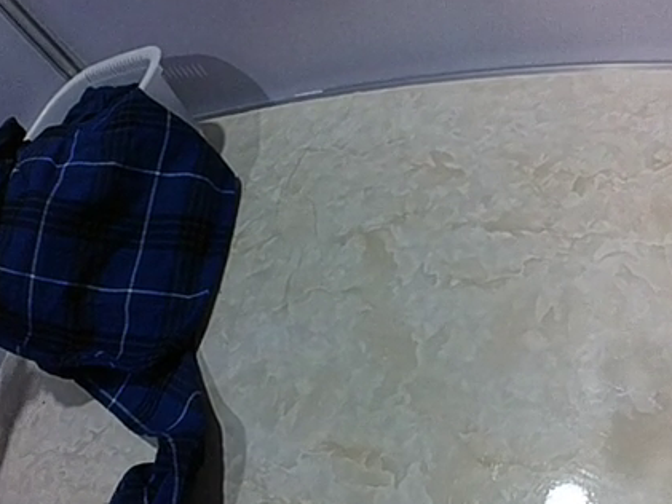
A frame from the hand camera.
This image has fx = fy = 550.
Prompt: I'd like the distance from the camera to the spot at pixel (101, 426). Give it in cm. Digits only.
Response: 49.3

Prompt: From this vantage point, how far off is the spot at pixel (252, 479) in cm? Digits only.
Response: 37.4

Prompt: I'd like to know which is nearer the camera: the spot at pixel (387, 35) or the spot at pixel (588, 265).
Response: spot at pixel (588, 265)

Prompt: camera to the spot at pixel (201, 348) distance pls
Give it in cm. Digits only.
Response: 48.2

